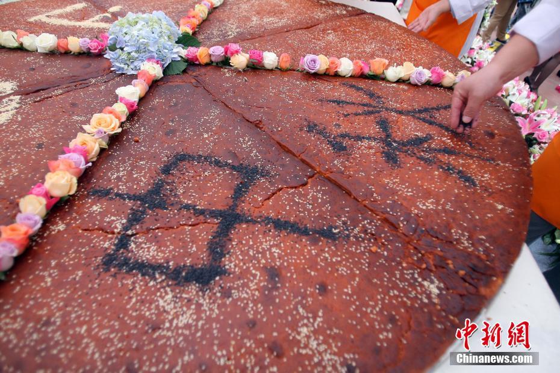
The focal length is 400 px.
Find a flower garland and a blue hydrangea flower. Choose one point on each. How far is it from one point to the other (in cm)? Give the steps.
Flower garland: at (321, 64), depth: about 105.2 cm
Blue hydrangea flower: at (142, 41), depth: about 104.2 cm
Offset in the image plane: about 47.6 cm
Depth offset = 105.2 - 104.2 = 1.0 cm
Total distance = sqrt(offset in the image plane^2 + depth offset^2) = sqrt(47.6^2 + 1.0^2) = 47.6 cm
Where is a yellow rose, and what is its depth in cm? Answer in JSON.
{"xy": [103, 124], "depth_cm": 82.0}
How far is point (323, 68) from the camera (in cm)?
105.5
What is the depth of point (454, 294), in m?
0.612
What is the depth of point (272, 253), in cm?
64.0
